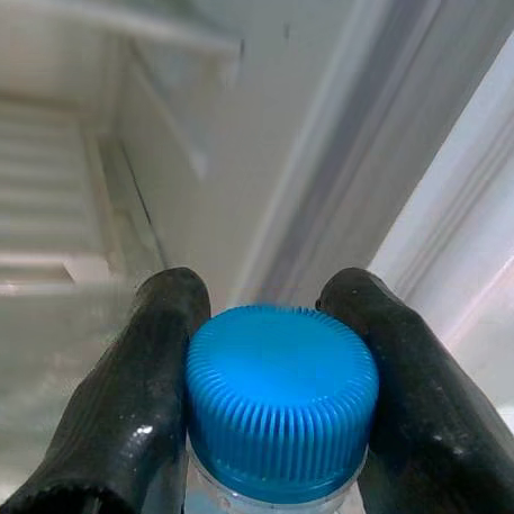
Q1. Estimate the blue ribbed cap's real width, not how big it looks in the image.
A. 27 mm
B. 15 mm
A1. A

